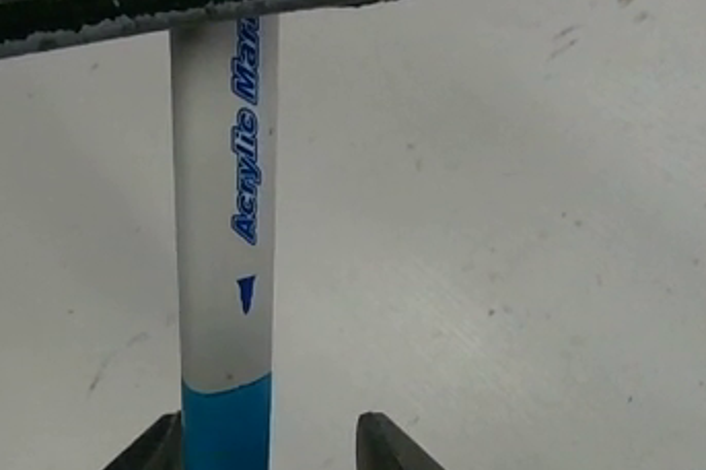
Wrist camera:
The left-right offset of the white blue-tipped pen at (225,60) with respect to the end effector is 0.4 centimetres left.
